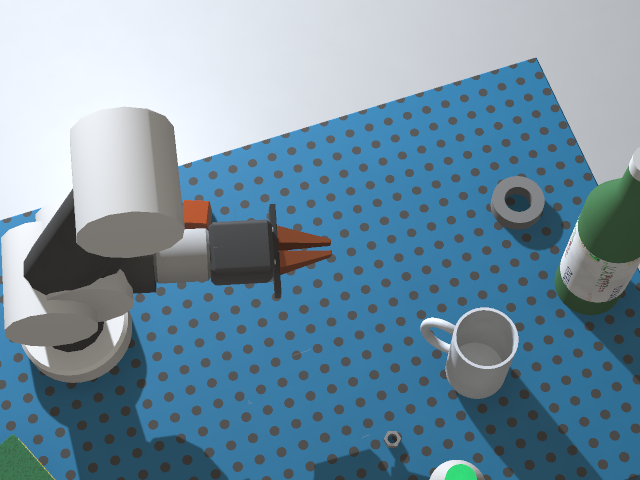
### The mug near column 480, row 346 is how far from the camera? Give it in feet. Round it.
Roughly 4 feet.

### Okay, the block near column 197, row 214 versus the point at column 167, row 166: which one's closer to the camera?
The point at column 167, row 166.

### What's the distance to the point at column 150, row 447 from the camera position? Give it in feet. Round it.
Roughly 4 feet.

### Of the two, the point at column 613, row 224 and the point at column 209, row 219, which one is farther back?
The point at column 209, row 219.

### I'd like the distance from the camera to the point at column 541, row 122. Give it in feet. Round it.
Roughly 5 feet.

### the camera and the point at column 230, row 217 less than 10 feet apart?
Yes.

